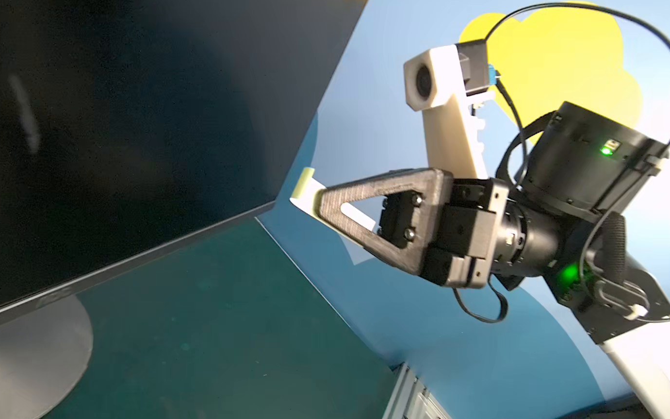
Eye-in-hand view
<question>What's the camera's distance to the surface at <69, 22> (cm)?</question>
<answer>15.3cm, roughly.</answer>
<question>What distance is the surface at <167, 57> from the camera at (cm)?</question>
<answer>About 20.3cm from the camera.</answer>
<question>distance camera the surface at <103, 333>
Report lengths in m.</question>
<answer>Somewhere near 0.404m.</answer>
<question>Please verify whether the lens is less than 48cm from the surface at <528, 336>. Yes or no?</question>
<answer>No.</answer>
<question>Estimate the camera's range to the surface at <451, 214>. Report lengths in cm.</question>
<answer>About 21.0cm from the camera.</answer>
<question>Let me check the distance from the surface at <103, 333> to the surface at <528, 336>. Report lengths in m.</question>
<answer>I get 0.742m.</answer>
